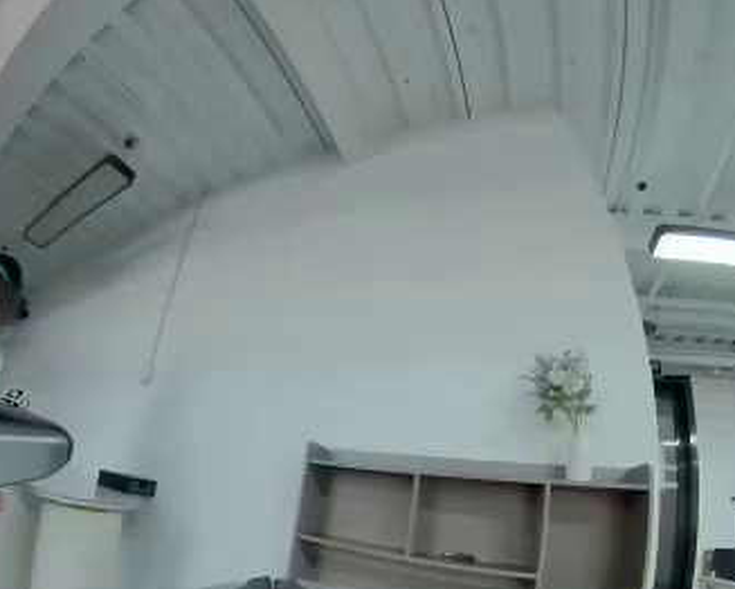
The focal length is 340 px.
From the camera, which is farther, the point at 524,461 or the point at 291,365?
the point at 291,365

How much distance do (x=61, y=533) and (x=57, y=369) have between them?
6.761ft

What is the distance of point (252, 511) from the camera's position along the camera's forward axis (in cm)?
103.1

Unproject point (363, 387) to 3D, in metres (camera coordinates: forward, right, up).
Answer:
(1.217, -0.008, -0.332)

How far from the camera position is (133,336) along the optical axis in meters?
1.84

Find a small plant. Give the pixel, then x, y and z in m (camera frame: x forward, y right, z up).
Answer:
(565,385), at (0.860, 0.525, -0.203)

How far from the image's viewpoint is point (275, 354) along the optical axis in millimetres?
1416

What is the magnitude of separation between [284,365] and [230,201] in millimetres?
1399

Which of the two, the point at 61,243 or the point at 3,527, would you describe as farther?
the point at 61,243

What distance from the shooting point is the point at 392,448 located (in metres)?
1.06

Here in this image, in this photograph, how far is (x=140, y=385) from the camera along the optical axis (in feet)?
5.20

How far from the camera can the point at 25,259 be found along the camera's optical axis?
267.5 centimetres

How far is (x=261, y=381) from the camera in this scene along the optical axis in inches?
53.50

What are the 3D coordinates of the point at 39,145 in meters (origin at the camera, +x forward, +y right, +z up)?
(1.797, -2.183, 1.310)

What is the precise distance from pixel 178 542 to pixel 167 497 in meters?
0.23

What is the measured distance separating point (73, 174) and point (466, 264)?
2.75 meters

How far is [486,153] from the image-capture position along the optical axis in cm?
174.3

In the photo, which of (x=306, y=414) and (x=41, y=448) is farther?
(x=306, y=414)
